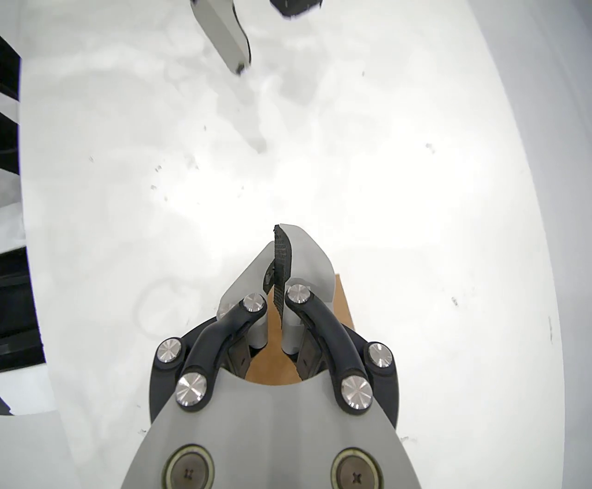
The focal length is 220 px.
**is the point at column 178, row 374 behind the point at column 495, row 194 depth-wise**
no

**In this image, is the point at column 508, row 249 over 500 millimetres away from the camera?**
no

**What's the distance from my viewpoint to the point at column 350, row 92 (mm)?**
Roughly 246 millimetres from the viewpoint.

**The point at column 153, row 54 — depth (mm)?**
I'd estimate 243 millimetres.

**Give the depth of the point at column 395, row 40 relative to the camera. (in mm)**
The depth is 251 millimetres.

